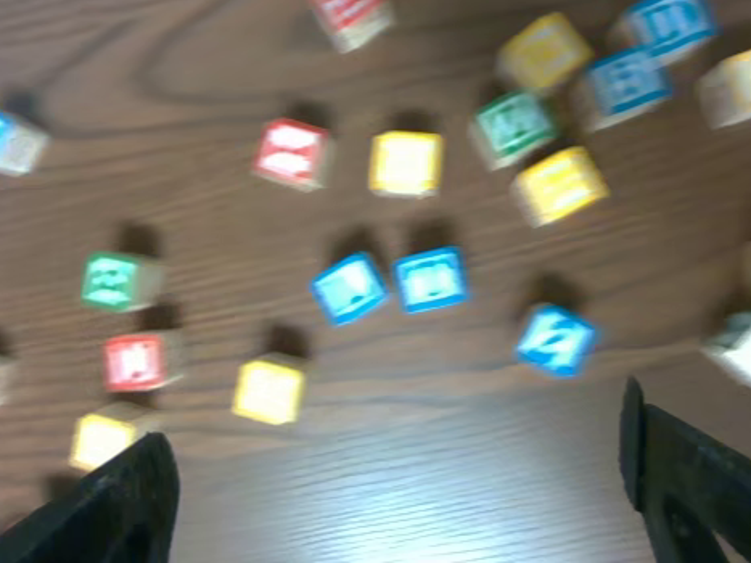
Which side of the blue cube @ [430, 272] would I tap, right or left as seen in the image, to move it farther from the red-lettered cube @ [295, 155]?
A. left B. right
A. left
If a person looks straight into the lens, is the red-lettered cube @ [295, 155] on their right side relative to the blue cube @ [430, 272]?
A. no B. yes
B. yes
